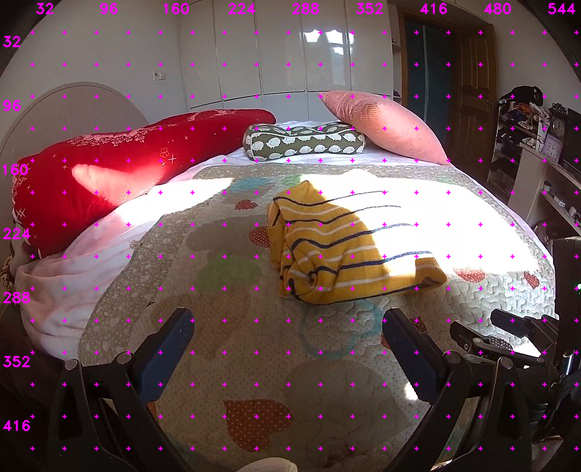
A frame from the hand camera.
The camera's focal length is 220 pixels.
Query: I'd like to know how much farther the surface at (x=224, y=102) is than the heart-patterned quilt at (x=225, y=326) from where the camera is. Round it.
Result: Subtracting the depth of the heart-patterned quilt at (x=225, y=326) from that of the surface at (x=224, y=102) gives 65 inches.
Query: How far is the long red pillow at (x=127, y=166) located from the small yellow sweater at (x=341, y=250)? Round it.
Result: In the real scene, the long red pillow at (x=127, y=166) and the small yellow sweater at (x=341, y=250) are separated by 24 inches, point to point.
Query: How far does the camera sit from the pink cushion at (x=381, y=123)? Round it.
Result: The distance from the camera to the pink cushion at (x=381, y=123) is 21 inches.
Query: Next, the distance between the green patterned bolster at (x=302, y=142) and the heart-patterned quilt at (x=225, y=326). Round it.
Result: Between the green patterned bolster at (x=302, y=142) and the heart-patterned quilt at (x=225, y=326), the distance is 24 inches.
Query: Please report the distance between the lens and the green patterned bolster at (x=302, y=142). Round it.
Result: In camera coordinates, the green patterned bolster at (x=302, y=142) has a depth of 26 inches.
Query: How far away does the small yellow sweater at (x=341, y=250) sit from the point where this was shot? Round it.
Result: The small yellow sweater at (x=341, y=250) sits 10 inches from the camera.
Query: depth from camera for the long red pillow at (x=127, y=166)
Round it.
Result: Looking through the camera, the long red pillow at (x=127, y=166) is about 19 inches away.
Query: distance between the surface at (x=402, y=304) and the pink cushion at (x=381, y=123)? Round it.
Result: The estimated distance from the pink cushion at (x=381, y=123) to the surface at (x=402, y=304) is 21 inches.
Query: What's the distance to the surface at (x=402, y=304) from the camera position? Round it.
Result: The picture puts the surface at (x=402, y=304) at a depth of 9 inches.
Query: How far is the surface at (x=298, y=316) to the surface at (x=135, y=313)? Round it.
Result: The Euclidean distance from the surface at (x=298, y=316) to the surface at (x=135, y=313) measures 8 inches.
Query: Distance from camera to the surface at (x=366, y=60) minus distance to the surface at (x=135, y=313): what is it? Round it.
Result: The additional distance from the camera to the surface at (x=366, y=60), beyond the surface at (x=135, y=313), is 49 inches.
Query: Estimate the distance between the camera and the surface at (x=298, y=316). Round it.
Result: The distance between the camera and the surface at (x=298, y=316) comes out to 9 inches.
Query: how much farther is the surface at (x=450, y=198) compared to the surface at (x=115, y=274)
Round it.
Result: The depth of the surface at (x=450, y=198) minus the depth of the surface at (x=115, y=274) comes out to 4 inches.
